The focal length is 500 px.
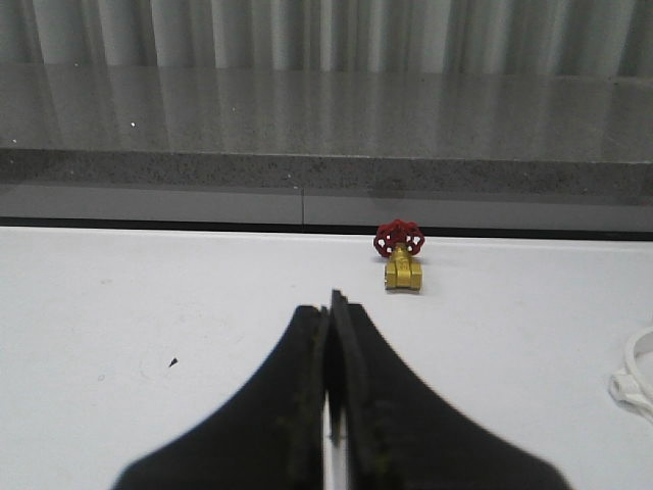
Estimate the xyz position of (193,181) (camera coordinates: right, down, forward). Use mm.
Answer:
(-152, -47, 568)

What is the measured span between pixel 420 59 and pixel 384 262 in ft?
2.147

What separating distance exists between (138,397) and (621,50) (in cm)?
109.2

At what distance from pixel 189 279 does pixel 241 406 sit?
1.456ft

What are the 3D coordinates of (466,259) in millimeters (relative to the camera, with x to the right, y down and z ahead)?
(150, 40, 538)

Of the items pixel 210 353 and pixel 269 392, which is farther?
pixel 210 353

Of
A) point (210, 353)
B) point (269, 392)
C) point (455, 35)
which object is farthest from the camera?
point (455, 35)

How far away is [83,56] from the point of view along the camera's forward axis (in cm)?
110.6

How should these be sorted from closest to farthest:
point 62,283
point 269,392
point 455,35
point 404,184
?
point 269,392
point 62,283
point 404,184
point 455,35

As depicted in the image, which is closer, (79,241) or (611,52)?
(79,241)

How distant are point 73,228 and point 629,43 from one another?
3.514 ft

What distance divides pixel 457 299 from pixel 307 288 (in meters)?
0.142

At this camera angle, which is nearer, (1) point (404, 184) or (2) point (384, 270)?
(2) point (384, 270)

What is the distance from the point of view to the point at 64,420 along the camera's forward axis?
0.335 m

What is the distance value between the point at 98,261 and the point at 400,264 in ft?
1.034

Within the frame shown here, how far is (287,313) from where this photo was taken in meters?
0.447

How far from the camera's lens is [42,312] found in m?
0.446

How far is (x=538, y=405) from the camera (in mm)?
350

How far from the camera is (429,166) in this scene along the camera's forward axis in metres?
0.546

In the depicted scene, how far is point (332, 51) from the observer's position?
1016 millimetres

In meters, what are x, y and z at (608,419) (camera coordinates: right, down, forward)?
(0.189, 0.132, 0.339)

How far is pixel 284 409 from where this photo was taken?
74 millimetres

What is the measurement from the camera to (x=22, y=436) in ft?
1.058
